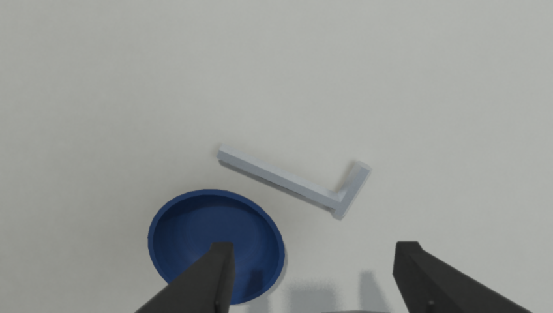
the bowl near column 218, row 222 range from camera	0.21 m
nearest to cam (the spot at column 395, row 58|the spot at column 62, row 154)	the spot at column 395, row 58
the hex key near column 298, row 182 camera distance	0.19 m
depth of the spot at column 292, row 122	0.19 m
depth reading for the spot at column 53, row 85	0.19 m
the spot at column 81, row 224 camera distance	0.22 m
